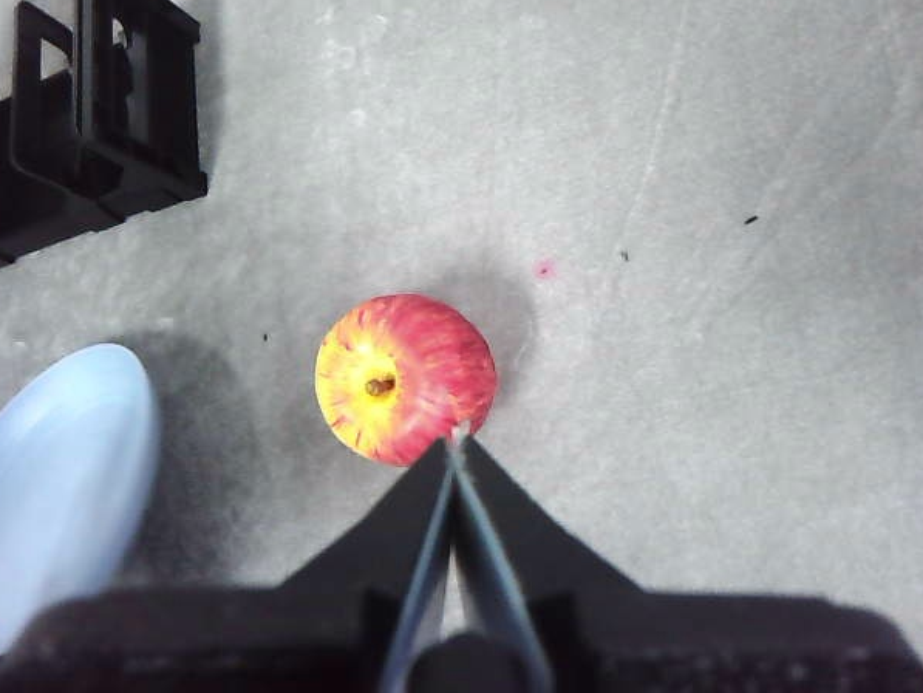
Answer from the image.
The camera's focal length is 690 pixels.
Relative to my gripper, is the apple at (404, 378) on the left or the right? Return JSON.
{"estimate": "left"}
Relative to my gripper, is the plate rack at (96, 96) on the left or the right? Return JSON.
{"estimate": "left"}
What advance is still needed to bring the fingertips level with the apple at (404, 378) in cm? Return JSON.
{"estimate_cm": 13.3}
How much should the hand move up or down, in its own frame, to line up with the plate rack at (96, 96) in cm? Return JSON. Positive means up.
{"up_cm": 4.9}
